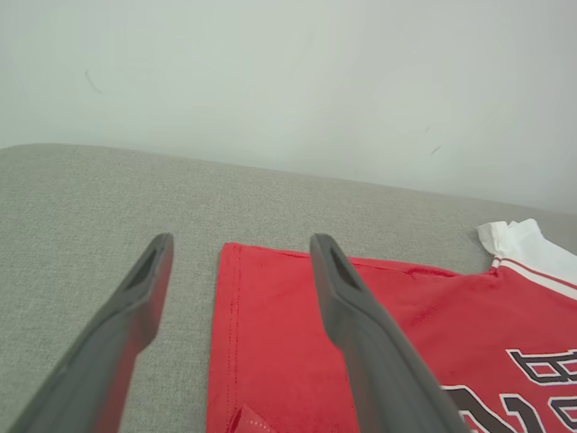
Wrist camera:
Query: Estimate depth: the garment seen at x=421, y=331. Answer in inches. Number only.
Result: 10.4
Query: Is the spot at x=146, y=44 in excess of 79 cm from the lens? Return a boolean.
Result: False
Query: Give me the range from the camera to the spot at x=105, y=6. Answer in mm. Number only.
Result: 407
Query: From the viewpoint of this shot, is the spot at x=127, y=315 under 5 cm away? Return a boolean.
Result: False
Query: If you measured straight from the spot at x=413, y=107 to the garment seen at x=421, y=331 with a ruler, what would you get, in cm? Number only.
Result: 39.9
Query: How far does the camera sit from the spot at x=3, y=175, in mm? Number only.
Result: 306
